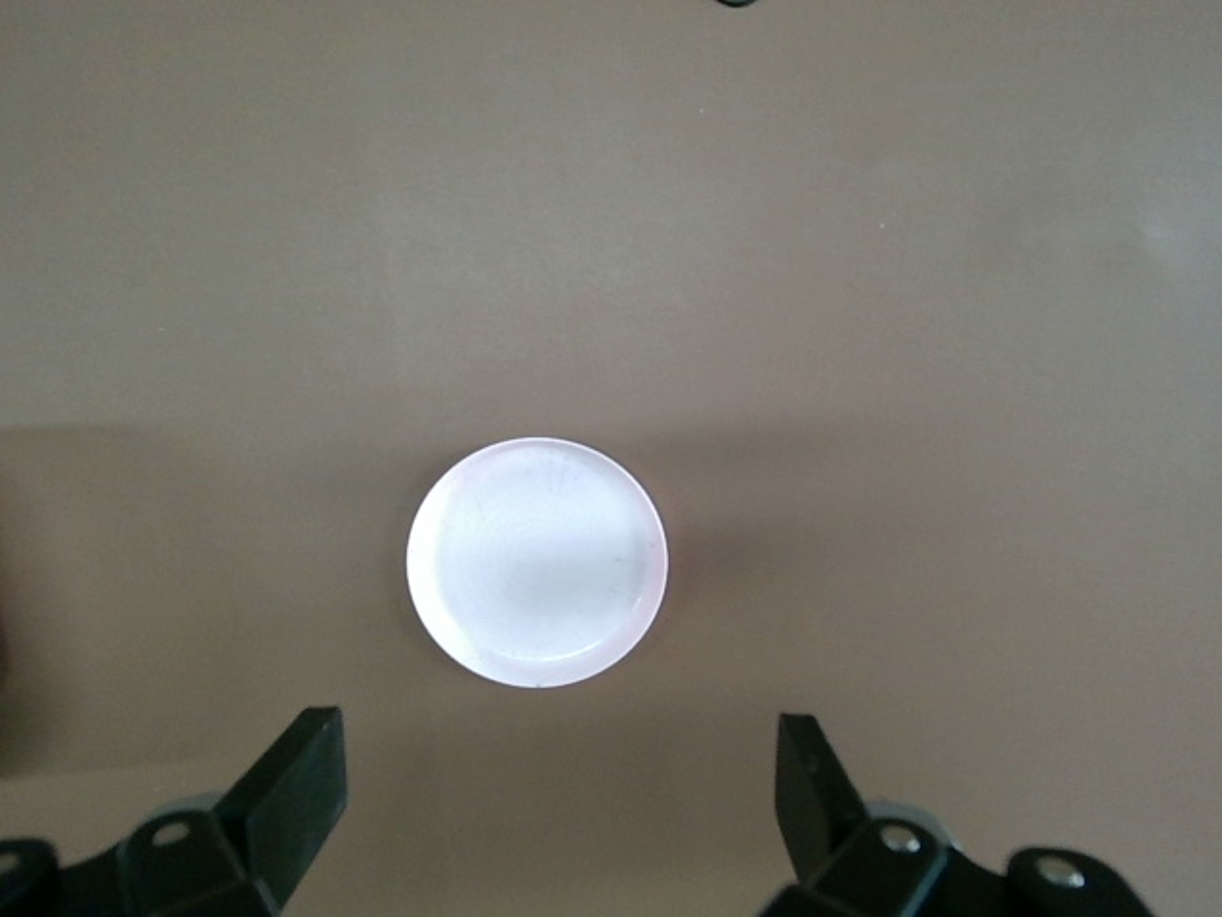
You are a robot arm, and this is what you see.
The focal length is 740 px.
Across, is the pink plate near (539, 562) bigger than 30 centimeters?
Nope
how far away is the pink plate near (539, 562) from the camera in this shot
Roughly 544 millimeters
